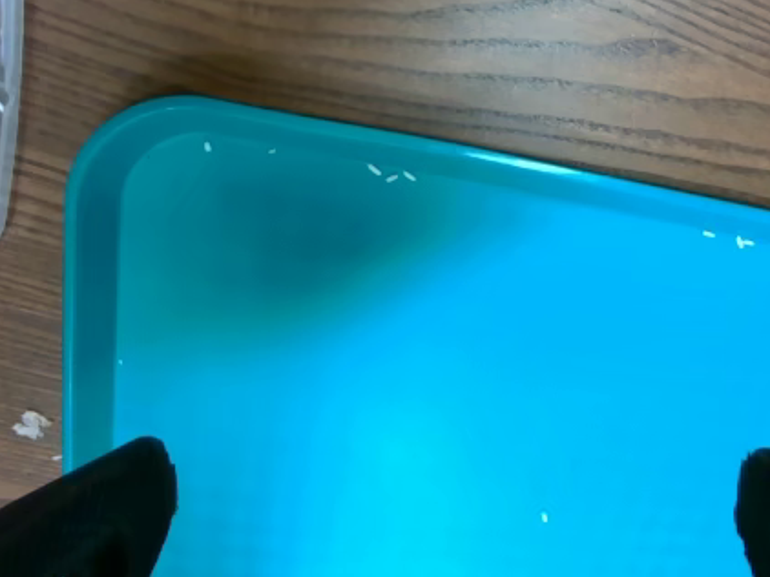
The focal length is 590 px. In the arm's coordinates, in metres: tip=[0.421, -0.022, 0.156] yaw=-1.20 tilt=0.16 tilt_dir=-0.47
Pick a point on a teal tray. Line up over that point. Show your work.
Teal tray: pixel (462, 362)
Going straight down, the gripper lands at: (408, 211)
Error right in the picture ≈ 0.022 m
Error up in the picture ≈ -0.072 m
Picture right, in the arm's axes = (cos(yaw), sin(yaw)) = (cos(-1.20), sin(-1.20)) = (0.362, -0.932)
Picture up, in the arm's axes = (-sin(yaw), cos(yaw)) = (0.932, 0.362)
Move = error right × picture right + error up × picture up = 0.022 × (0.362, -0.932) + (-0.072) × (0.932, 0.362) = (-0.059, -0.047) m
Target = tip + move = (0.421, -0.022) + (-0.059, -0.047) = (0.362, -0.069) m
Distance to move = √((-0.059)² + (-0.047)²) = 0.075 m
Already lined up (within 0.02 m)? 0.075 ≥ 0.02, so no
